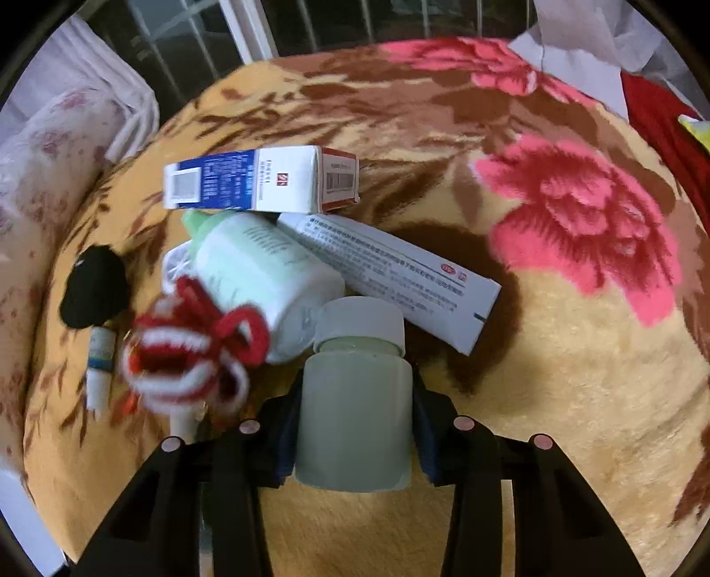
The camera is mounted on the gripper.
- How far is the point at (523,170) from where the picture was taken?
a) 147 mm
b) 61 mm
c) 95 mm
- a
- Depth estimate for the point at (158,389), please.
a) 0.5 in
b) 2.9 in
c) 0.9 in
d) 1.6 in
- b
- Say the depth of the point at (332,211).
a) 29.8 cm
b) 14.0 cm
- b
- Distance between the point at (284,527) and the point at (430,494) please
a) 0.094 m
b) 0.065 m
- b
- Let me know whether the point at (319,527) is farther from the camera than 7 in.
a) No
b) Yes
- a
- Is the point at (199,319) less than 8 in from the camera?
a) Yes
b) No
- a
